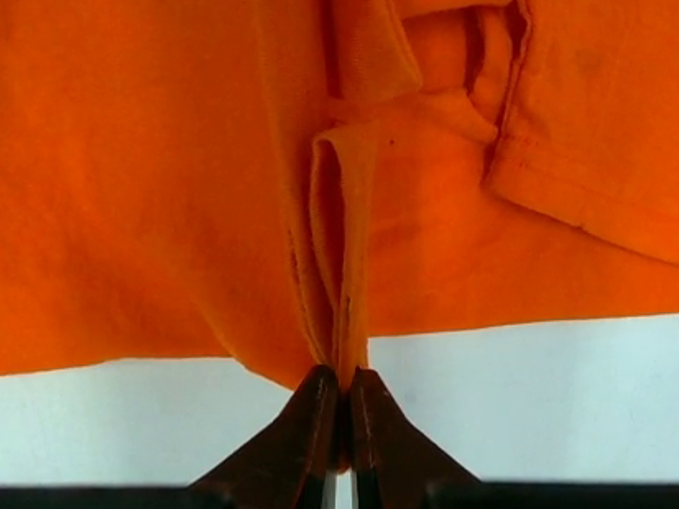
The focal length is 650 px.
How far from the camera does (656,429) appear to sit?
0.854 ft

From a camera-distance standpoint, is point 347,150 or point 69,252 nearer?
point 347,150

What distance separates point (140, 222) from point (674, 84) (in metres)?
0.173

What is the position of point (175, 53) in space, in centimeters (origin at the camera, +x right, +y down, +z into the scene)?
(-4.6, -5.6, 18.2)

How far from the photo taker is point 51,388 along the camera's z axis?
0.217 m

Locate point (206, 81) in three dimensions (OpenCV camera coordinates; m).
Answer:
(-0.037, -0.048, 0.184)

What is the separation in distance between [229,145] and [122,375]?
0.294 feet

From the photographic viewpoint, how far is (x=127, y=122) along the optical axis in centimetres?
18.9

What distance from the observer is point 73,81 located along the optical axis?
0.185 m

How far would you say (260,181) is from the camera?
18.8 cm

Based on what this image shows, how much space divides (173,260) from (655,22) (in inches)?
6.46

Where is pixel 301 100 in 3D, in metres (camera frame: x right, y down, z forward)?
(-0.010, -0.040, 0.171)

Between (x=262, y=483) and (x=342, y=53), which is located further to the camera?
(x=342, y=53)

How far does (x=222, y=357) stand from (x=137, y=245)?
48 mm

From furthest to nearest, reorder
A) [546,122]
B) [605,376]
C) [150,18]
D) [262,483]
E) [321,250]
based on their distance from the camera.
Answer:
[605,376] > [546,122] > [150,18] > [321,250] > [262,483]

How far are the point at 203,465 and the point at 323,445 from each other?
0.155m

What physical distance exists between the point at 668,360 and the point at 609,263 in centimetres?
5.7

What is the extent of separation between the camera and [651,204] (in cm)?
21.9

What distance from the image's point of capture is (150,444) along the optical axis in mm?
228

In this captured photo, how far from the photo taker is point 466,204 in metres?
0.214

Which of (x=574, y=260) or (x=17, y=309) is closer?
(x=17, y=309)

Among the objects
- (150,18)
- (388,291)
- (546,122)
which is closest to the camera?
(150,18)

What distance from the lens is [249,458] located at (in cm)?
8.7
